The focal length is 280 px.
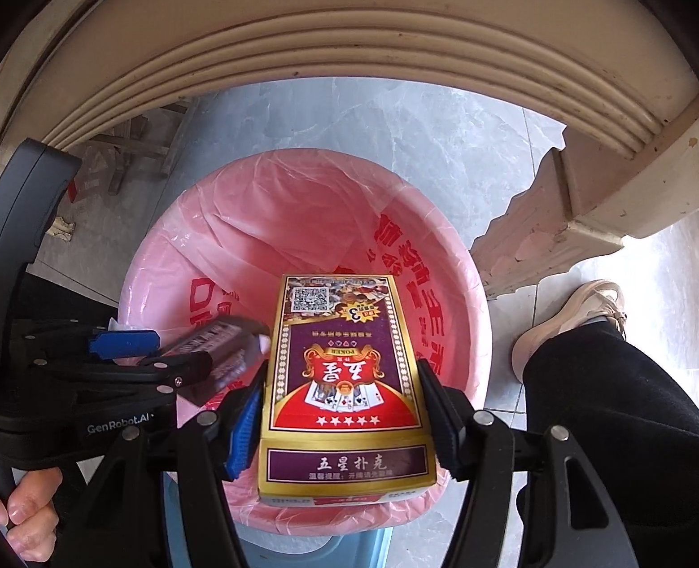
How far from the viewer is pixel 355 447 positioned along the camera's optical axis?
0.262ft

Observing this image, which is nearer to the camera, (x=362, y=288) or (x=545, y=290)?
(x=362, y=288)

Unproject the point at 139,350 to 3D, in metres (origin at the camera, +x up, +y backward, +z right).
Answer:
(-0.044, -0.145, -0.144)

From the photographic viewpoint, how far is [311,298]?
13.0 cm

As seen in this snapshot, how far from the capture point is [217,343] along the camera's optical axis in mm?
171

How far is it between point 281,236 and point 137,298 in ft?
0.470

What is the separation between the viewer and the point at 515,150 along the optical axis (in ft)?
1.473

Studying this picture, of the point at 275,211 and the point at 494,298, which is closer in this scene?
the point at 275,211

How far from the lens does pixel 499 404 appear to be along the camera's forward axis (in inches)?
14.32

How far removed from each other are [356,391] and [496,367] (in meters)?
0.372

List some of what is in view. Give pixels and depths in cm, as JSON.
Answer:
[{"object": "pink printed bag", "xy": [141, 270], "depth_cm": 16.7}, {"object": "black cigarette box", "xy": [222, 346], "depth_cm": 17.0}]

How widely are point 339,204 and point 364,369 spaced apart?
133 millimetres

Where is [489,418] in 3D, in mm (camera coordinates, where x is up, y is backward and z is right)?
(-42, -71, 44)

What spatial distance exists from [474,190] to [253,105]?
1.753ft

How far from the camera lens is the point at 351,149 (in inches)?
18.80

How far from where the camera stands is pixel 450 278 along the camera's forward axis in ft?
0.503

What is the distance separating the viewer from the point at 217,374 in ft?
0.502
